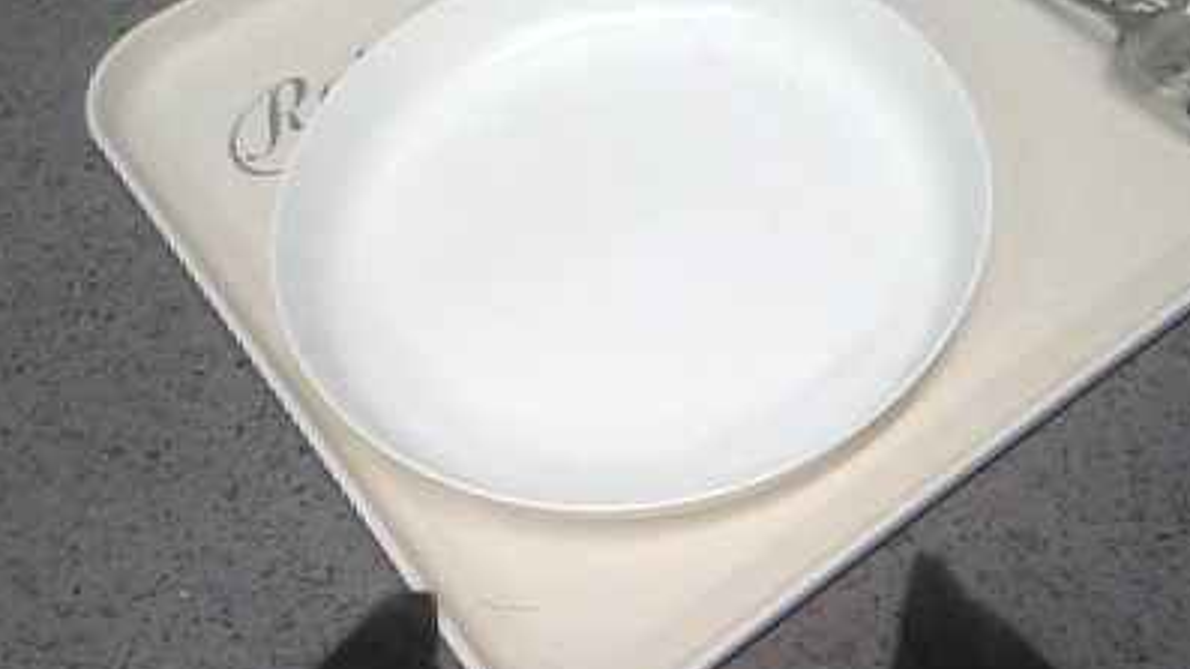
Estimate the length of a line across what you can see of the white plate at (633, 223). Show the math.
Physical span ≈ 18.2 cm
Edge pixels: (277, 228), (987, 228)
Apparent span = 987 - 277 = 710 px
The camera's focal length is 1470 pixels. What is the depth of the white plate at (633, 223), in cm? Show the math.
Depth = focal length · physical span / apparent span = 1470 · 18.2 / 710 = 37.7 cm
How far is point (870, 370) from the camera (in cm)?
35.2
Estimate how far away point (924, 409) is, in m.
0.351
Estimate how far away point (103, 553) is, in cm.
35.4
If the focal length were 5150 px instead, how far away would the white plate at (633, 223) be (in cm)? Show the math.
Depth = focal length · physical span / apparent span = 5150 · 18.2 / 710 = 132.0 cm
